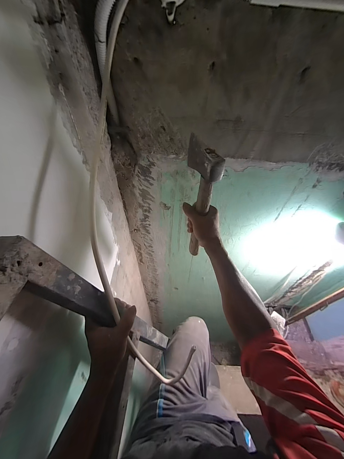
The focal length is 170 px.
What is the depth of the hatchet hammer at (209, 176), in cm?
42.1
